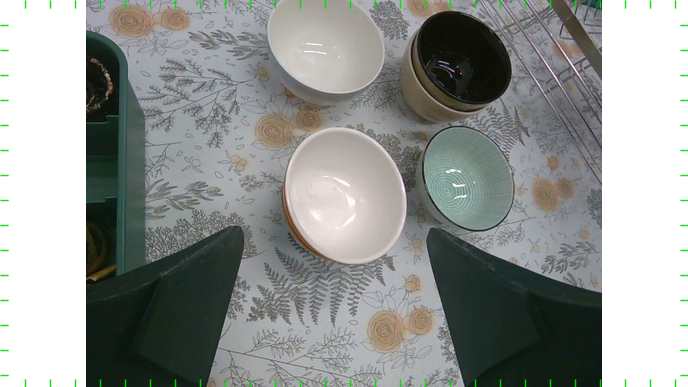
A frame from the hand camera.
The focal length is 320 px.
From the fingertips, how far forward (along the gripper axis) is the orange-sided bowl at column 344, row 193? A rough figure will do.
0.12 meters
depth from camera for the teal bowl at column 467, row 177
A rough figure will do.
0.36 meters
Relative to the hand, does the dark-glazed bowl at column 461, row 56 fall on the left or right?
right
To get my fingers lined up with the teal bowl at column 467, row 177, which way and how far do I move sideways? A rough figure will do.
0.15 meters to the right
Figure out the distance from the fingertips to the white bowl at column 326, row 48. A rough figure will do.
0.27 meters
